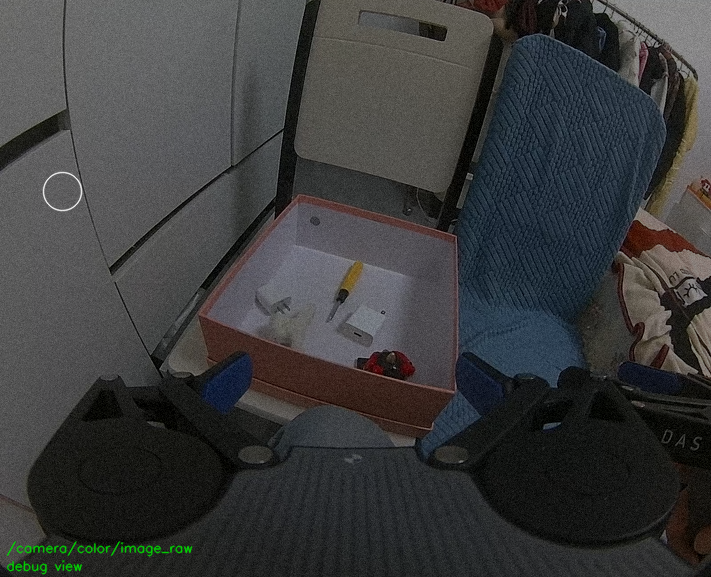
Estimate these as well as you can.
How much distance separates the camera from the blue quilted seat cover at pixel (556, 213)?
0.533 m
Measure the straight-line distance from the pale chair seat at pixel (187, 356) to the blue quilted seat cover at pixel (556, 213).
0.674 m
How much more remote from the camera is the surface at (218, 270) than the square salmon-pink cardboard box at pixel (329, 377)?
0.400 m
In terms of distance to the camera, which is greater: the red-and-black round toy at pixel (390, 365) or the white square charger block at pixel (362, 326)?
the white square charger block
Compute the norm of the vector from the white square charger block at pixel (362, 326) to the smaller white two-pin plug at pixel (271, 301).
0.149 m
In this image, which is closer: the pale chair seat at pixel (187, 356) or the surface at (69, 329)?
the surface at (69, 329)
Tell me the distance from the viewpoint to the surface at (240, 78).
0.541 m
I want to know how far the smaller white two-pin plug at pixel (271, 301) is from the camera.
0.519 m
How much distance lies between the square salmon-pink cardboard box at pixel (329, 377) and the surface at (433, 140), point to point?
0.419 m
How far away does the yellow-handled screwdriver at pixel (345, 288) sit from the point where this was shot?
0.584 m
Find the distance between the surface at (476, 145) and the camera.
0.509 m
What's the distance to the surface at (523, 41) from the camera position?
0.382 m
